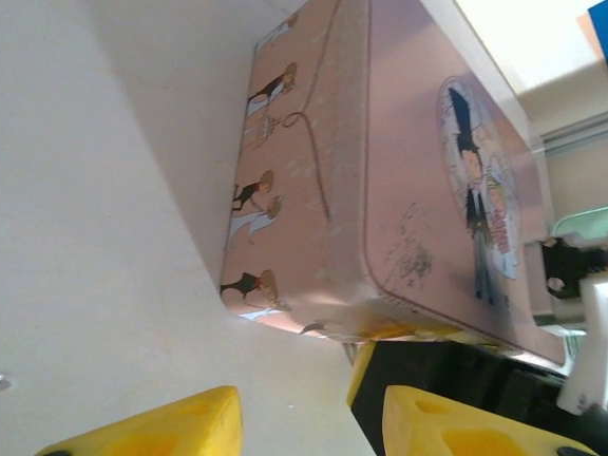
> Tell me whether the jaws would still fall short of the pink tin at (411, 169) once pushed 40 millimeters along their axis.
yes
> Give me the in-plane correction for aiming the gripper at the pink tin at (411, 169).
right: 42 millimeters / up: 28 millimeters
